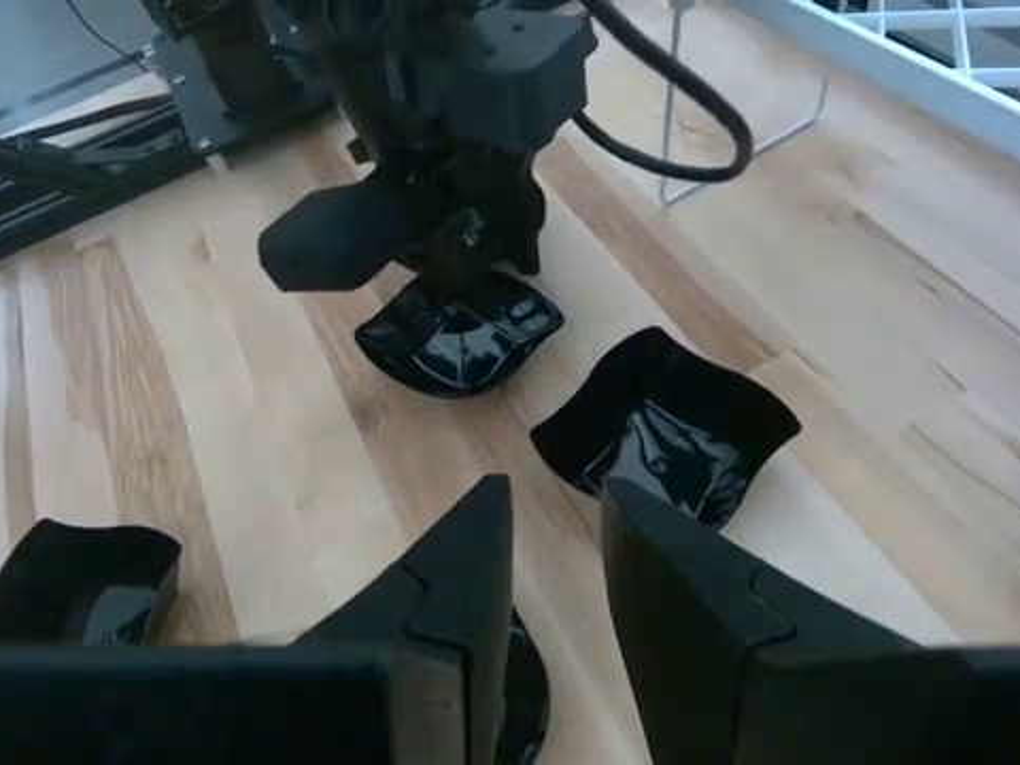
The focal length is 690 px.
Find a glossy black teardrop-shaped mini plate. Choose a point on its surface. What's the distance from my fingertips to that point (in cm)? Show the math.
Where the fingertips would meet: at (555, 503), depth ≈ 10.9 cm
Glossy black teardrop-shaped mini plate: at (668, 423), depth ≈ 32.2 cm
Ahead = object depth - fingertip depth = 32.2 - 10.9 = 21.3 cm
Right of the fingertips ≈ 7.3 cm
Down from the fingertips ≈ -0.1 cm
Straight-line distance = sqrt(ahead^2 + right^2 + down^2) = sqrt(21.3^2 + 7.3^2 + (-0.1)^2) = 22.5 cm
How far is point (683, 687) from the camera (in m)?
0.073
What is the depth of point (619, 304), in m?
0.378
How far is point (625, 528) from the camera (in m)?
0.090
